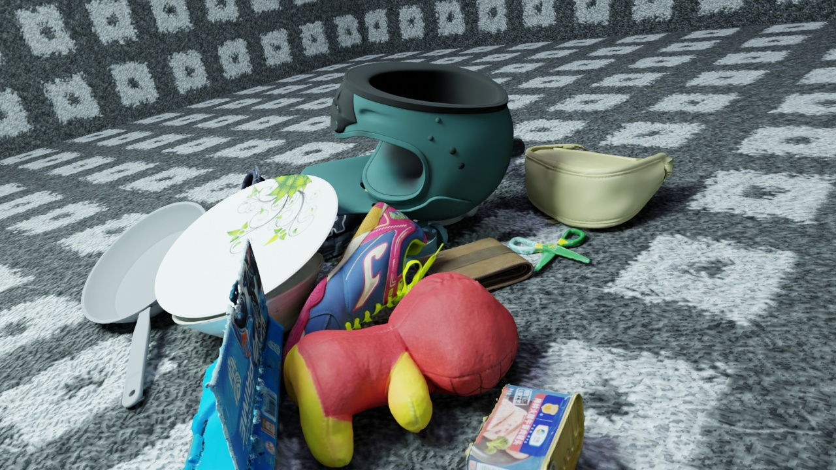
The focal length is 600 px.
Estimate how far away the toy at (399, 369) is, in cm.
53.3
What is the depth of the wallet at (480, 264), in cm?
73.4
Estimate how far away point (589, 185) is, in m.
0.842
